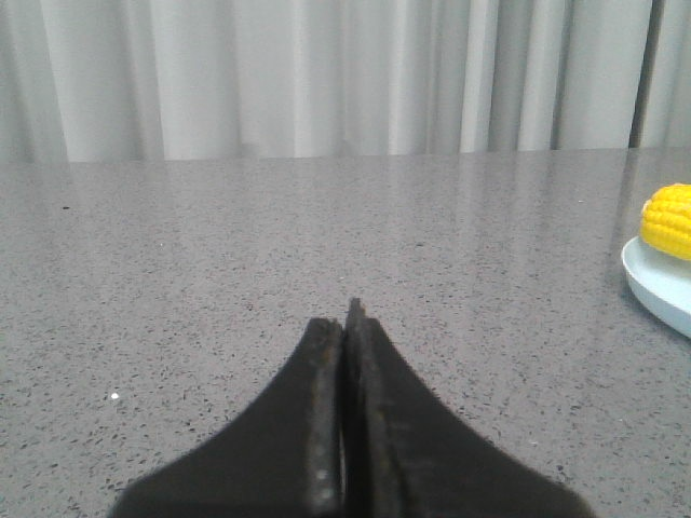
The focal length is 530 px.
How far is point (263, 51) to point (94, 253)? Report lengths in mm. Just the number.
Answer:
381
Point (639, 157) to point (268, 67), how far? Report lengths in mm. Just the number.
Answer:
509
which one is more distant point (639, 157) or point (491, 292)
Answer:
point (639, 157)
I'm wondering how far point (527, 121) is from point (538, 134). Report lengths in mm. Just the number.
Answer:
25
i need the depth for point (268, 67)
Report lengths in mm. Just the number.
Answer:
701
